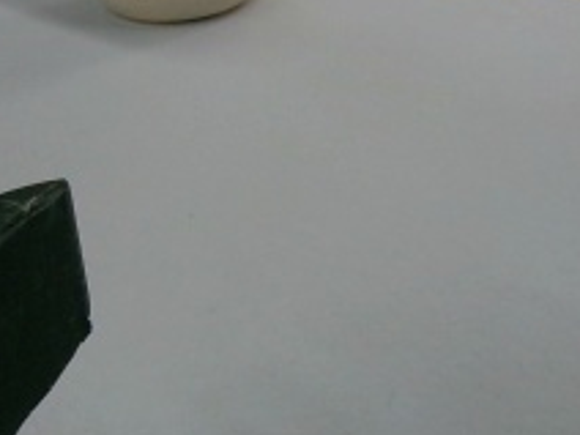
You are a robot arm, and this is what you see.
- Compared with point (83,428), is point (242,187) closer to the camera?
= No
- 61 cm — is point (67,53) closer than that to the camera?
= Yes
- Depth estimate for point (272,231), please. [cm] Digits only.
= 21.0
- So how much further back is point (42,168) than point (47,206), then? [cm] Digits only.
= 16.8
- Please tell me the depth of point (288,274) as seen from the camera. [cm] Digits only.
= 19.3
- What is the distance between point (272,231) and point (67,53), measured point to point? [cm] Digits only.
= 19.7
